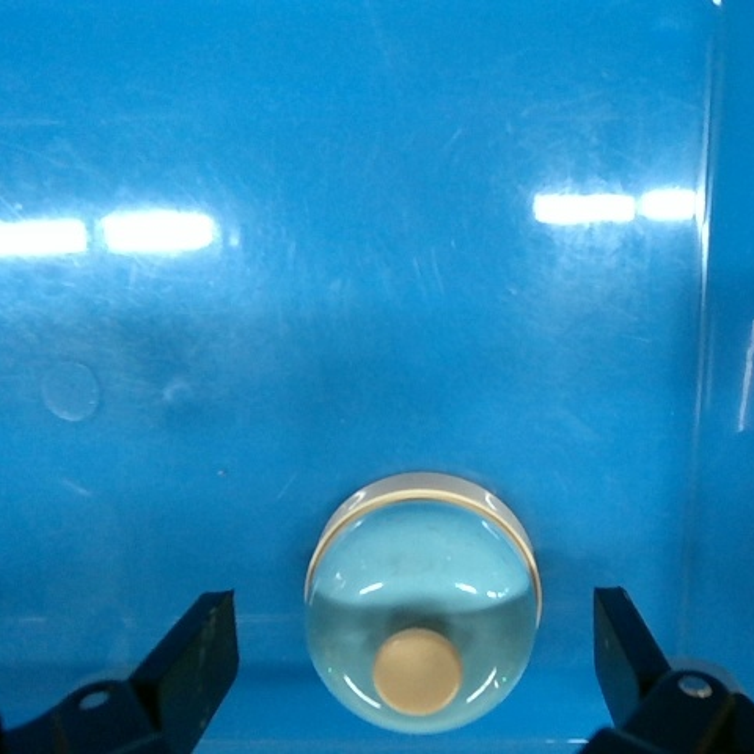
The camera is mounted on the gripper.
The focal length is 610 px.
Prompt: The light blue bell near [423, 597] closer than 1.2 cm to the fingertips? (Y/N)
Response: N

